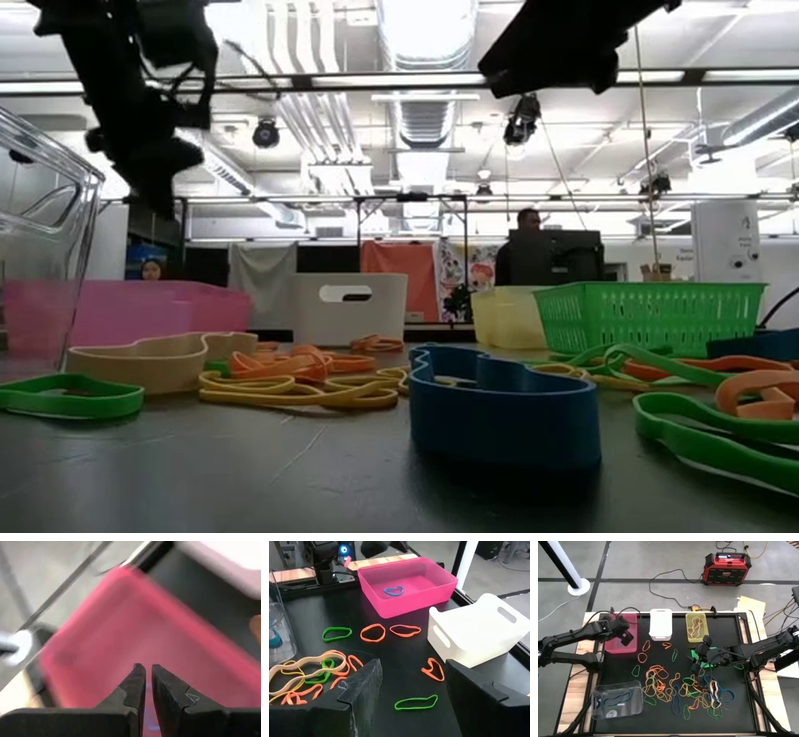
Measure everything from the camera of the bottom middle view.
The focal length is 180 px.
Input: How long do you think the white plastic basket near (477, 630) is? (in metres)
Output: 0.218 metres
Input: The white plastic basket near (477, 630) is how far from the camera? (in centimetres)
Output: 45.2 centimetres
